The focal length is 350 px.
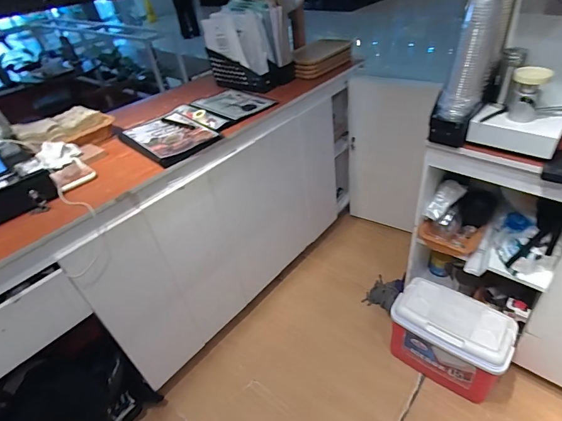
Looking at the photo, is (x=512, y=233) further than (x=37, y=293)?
Yes

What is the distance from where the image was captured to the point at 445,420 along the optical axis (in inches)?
50.85

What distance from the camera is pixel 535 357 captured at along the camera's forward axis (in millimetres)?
1191

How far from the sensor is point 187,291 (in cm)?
141.4

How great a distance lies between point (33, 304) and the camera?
945mm

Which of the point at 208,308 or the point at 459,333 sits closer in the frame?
the point at 459,333

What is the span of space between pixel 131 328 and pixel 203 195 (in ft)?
1.730

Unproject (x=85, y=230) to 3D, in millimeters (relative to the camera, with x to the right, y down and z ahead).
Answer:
(-534, 56, 991)

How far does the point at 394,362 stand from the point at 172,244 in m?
1.021

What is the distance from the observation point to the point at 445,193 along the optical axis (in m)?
1.260

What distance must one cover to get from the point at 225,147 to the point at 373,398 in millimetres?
1125

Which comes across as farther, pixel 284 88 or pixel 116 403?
pixel 284 88

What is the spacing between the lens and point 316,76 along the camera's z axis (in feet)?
5.370

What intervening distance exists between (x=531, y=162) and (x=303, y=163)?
954 millimetres

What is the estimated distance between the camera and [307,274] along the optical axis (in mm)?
1924

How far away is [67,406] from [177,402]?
400 mm

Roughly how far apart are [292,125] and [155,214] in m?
0.691

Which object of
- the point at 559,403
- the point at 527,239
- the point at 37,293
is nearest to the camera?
the point at 37,293

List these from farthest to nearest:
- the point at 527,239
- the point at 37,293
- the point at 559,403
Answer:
the point at 559,403 → the point at 527,239 → the point at 37,293

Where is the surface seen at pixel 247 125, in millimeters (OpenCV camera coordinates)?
(-124, -315, 1305)

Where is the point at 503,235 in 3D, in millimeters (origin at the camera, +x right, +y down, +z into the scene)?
(793, 90, 1210)

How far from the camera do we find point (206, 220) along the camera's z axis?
4.407 feet

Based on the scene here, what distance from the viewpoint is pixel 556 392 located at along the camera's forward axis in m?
1.316
